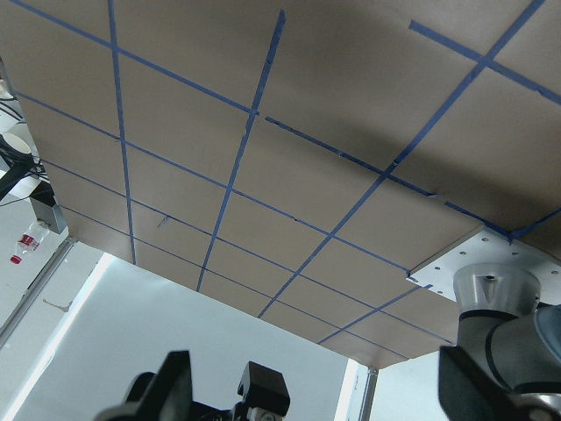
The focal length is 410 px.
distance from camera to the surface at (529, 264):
72.3 centimeters
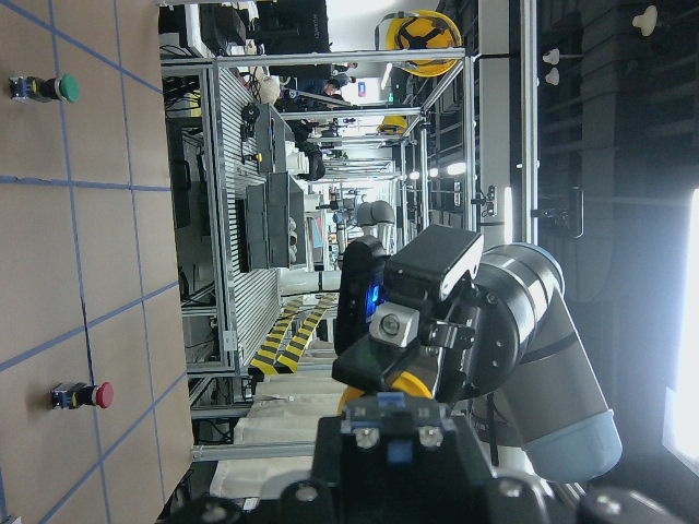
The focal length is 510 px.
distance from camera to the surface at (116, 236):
97.9 centimeters
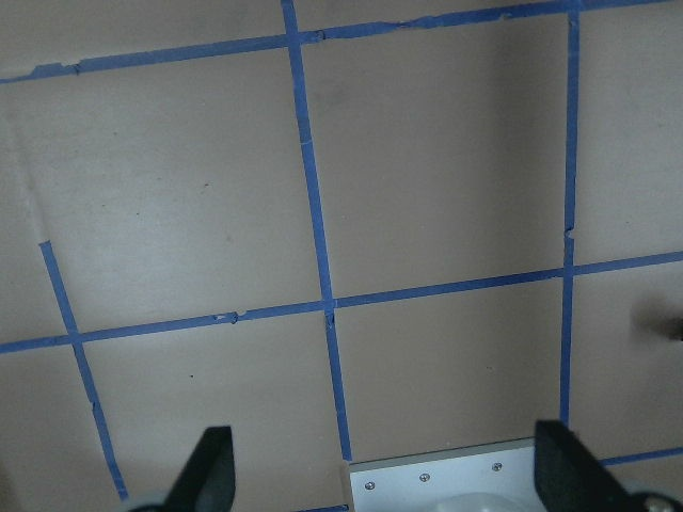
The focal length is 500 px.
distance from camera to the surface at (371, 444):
53.5 centimeters
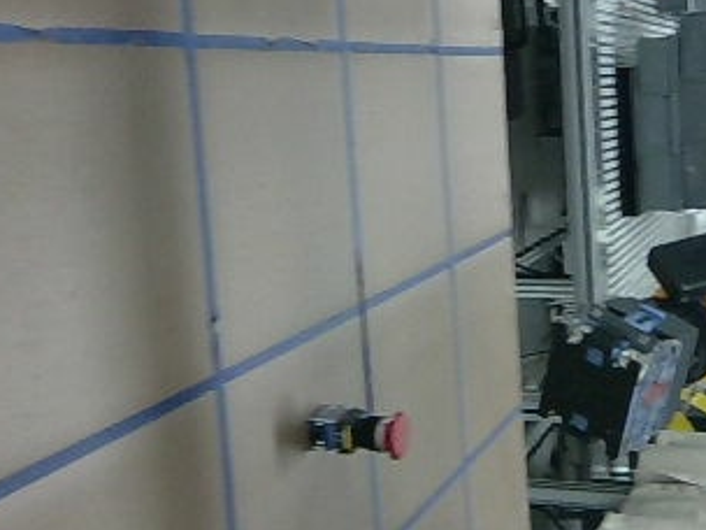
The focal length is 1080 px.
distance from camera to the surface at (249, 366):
84.0 centimeters
